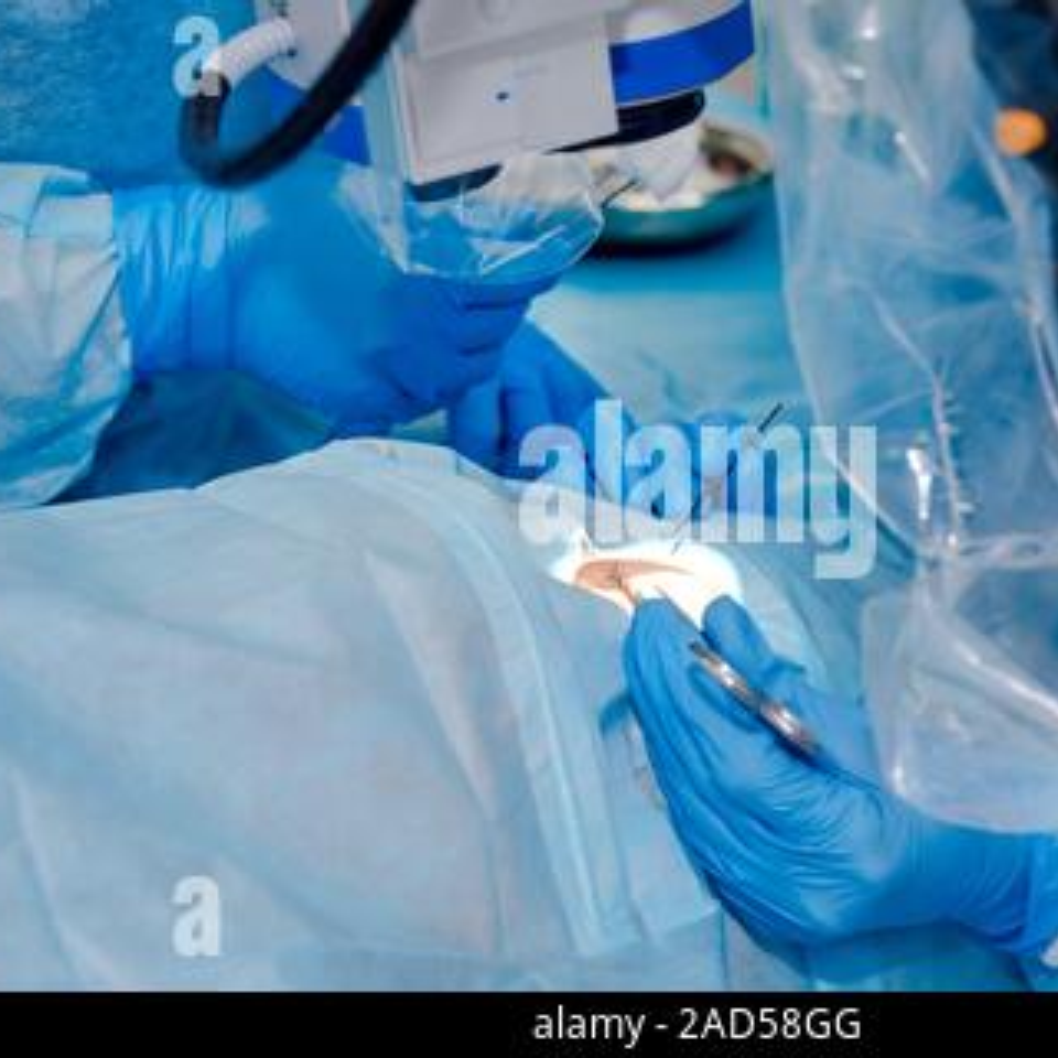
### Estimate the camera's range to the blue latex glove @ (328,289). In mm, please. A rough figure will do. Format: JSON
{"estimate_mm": 1093}

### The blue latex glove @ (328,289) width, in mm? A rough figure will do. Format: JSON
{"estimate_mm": 104}

